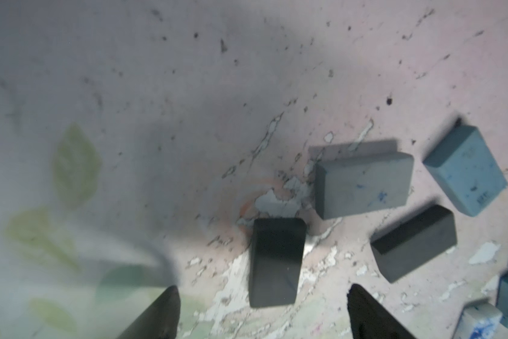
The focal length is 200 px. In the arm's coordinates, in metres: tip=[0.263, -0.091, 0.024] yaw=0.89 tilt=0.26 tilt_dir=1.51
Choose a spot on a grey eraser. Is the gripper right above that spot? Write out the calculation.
Grey eraser: pixel (359, 185)
Going straight down, the gripper lands at: (262, 284)
Error right in the image: about 0.042 m
Error up in the image: about 0.045 m
Image right, in the arm's axes = (cos(yaw), sin(yaw)) = (cos(0.89), sin(0.89)) = (0.629, 0.777)
Image up, in the arm's axes = (-sin(yaw), cos(yaw)) = (-0.777, 0.629)
Move = error right * image right + error up * image up = 0.042 * (0.629, 0.777) + 0.045 * (-0.777, 0.629) = (-0.009, 0.061) m
Goal = tip + move = (0.263, -0.091) + (-0.009, 0.061) = (0.254, -0.030) m
Distance to move = sqrt((-0.009)^2 + 0.061^2) = 0.062 m
Lined up (within 0.02 m)? 0.062 >= 0.02, so no
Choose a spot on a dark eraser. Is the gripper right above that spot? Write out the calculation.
Dark eraser: pixel (424, 236)
Going straight down, the gripper lands at: (262, 284)
Error right in the image: about 0.088 m
Error up in the image: about 0.014 m
Image right, in the arm's axes = (cos(yaw), sin(yaw)) = (cos(0.89), sin(0.89)) = (0.629, 0.777)
Image up, in the arm's axes = (-sin(yaw), cos(yaw)) = (-0.777, 0.629)
Move = error right * image right + error up * image up = 0.088 * (0.629, 0.777) + 0.014 * (-0.777, 0.629) = (0.044, 0.077) m
Goal = tip + move = (0.263, -0.091) + (0.044, 0.077) = (0.307, -0.014) m
Distance to move = sqrt(0.044^2 + 0.077^2) = 0.089 m
Lined up (within 0.02 m)? 0.089 >= 0.02, so no
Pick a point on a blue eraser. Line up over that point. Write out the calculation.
Blue eraser: pixel (460, 164)
Going straight down, the gripper lands at: (262, 284)
Error right in the image: about 0.098 m
Error up in the image: about 0.051 m
Image right, in the arm's axes = (cos(yaw), sin(yaw)) = (cos(0.89), sin(0.89)) = (0.629, 0.777)
Image up, in the arm's axes = (-sin(yaw), cos(yaw)) = (-0.777, 0.629)
Move = error right * image right + error up * image up = 0.098 * (0.629, 0.777) + 0.051 * (-0.777, 0.629) = (0.022, 0.108) m
Goal = tip + move = (0.263, -0.091) + (0.022, 0.108) = (0.285, 0.017) m
Distance to move = sqrt(0.022^2 + 0.108^2) = 0.110 m
Lined up before moving (within 0.02 m)? 0.110 >= 0.02, so no
